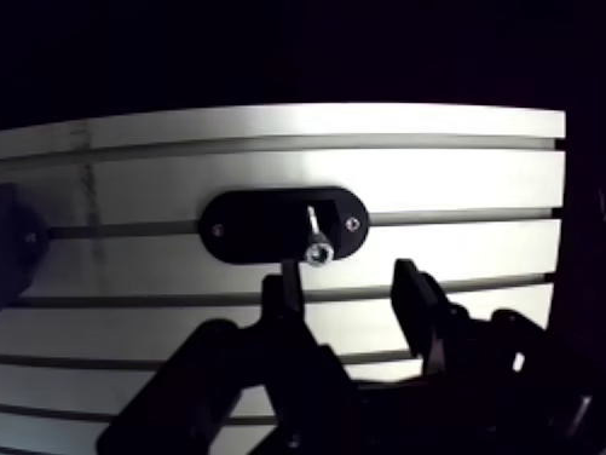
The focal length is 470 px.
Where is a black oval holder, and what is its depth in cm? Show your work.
Position in the image: (252, 225)
Endpoints: (196, 225), (370, 225)
Size in the image = 370 - 196 = 174 px
True size ≈ 10.6 cm
Distance from the camera = focal length · true size / size in the image = 470 · 10.6 / 174 = 28.6 cm
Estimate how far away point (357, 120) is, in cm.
27.7
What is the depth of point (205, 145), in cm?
28.6
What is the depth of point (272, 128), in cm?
27.8
